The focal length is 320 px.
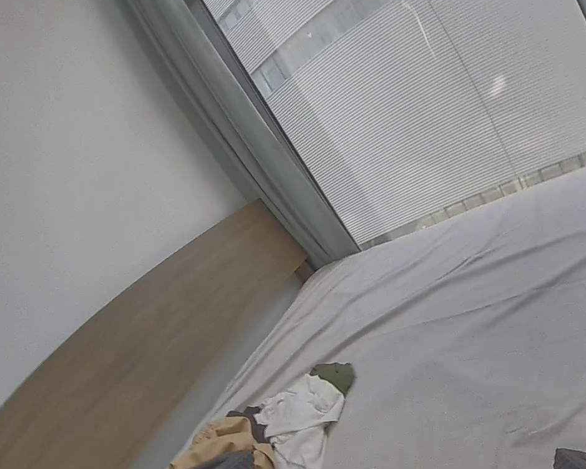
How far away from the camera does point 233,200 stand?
66.70 inches

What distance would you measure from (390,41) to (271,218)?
3.169 feet

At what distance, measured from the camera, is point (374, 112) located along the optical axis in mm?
1345

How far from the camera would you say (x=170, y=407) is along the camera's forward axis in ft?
3.28

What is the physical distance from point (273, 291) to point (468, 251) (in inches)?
35.91

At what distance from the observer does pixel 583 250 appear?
48.9 centimetres

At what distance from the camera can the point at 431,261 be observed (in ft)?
3.06

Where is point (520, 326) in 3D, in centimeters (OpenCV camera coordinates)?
(39.0, 15.4, 45.1)

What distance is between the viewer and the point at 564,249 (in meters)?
0.54

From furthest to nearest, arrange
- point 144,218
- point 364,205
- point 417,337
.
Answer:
point 364,205, point 144,218, point 417,337

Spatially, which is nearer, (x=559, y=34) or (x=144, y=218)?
(x=559, y=34)

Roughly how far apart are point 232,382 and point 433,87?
133.9 cm

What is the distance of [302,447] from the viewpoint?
0.54m

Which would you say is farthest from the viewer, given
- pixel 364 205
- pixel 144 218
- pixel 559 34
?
pixel 364 205

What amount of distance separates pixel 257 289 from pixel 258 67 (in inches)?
40.96

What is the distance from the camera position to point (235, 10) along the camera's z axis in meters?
1.51

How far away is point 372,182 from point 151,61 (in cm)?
129.8

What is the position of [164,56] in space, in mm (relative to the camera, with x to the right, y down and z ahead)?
(-665, -862, 1554)

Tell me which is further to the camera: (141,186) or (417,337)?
(141,186)

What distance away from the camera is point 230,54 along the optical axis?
1598mm

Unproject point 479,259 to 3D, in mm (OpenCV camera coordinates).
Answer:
(483, 55, 753)

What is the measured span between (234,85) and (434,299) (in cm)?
127.9
